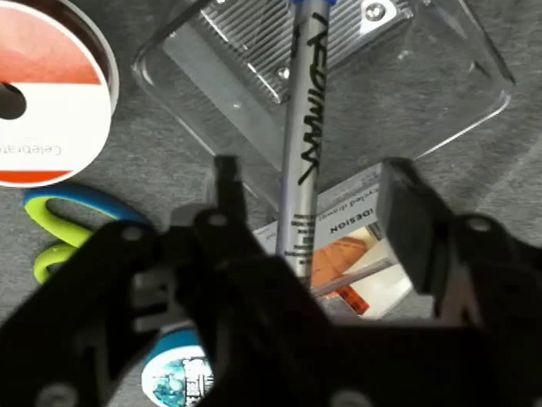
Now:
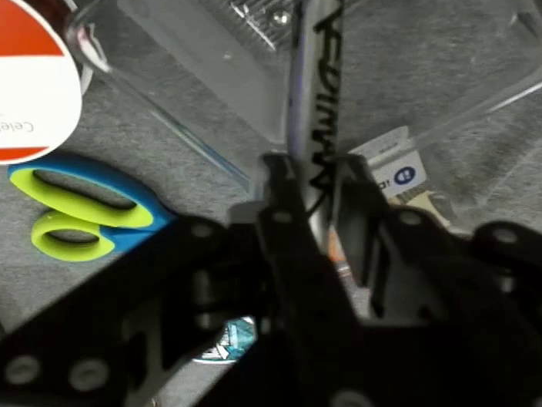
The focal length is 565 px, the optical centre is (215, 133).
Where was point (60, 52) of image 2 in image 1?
[98, 81]
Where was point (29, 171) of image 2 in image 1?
[43, 200]
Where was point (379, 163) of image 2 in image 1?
[362, 196]
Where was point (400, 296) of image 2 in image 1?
on the gripper
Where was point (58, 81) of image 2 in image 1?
[90, 107]
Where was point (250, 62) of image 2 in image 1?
[253, 103]
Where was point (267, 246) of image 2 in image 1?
on the gripper
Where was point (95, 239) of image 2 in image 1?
hidden
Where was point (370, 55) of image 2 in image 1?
[353, 102]
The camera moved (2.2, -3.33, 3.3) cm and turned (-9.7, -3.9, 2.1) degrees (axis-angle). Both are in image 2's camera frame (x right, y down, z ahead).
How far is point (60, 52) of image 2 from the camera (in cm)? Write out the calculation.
Same point in image 1: (98, 81)
Lens distortion: small
With the camera's turn undone = (98, 81) rotated by (9.7, 3.9, -2.1) degrees = (131, -13)
Disparity in x = 131 - 60 = 71 px
Pixels from centre = 131 - 215 = -84 px
Depth = (focal length * move right - pixels from centre * move ahead) / disparity = (565 * 2.2 - (-84) * 3.3) / 71 = (1243 - (-277.2)) / 71 = 1520.2 / 71 = 21.4 cm
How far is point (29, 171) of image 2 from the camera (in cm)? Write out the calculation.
Same point in image 1: (43, 200)
Lens distortion: small
With the camera's turn undone = (43, 200) rotated by (9.7, 3.9, -2.1) degrees = (86, 109)
Disparity in y = 109 - 171 = -62 px
Pixels from centre = 109 - 133 = -24 px
Depth = (focal length * move down - pixels from centre * move ahead) / disparity = (565 * (-3.33) - (-24) * 3.3) / (-62) = (-1881.45 - (-79.2)) / (-62) = -1802.25 / (-62) = 29.1 cm
